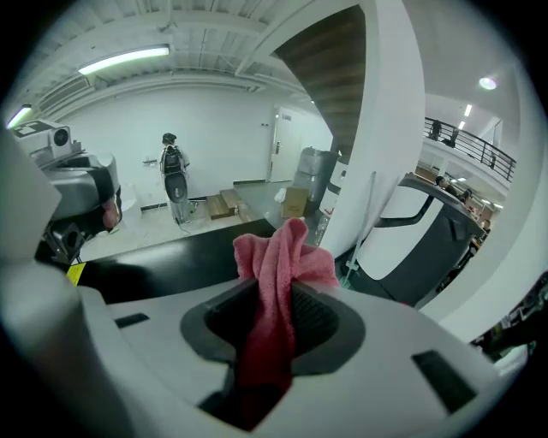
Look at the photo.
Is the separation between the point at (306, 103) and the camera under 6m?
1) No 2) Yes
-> 2
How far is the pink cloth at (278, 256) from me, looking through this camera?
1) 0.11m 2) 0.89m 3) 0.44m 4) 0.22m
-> 1
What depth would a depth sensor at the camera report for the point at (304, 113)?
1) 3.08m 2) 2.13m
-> 1
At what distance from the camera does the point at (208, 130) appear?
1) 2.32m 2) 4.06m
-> 1
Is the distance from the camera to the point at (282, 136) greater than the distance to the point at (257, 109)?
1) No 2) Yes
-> 2
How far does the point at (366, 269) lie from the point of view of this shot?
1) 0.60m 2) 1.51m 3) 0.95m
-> 3
